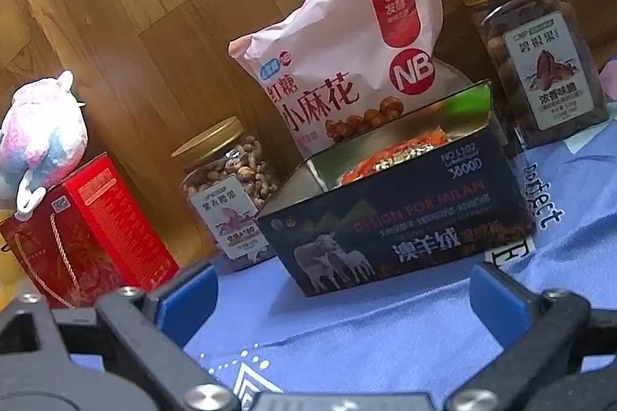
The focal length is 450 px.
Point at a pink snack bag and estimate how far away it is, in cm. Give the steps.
Position in the image: (348, 61)
Edges: (278, 109), (441, 4)
Apparent span = √((441 − 278)² + (109 − 4)²) = 194 px
Actual span ≈ 20.0 cm
Distance from the camera = focal length × actual span ÷ apparent span = 450 × 20.0 ÷ 194 = 46.4 cm
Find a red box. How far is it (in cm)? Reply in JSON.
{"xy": [109, 244], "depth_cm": 50.5}
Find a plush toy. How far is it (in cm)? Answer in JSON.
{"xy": [39, 143], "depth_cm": 45.6}
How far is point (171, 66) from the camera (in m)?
0.531
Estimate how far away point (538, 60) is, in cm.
36.6
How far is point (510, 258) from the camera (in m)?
0.284
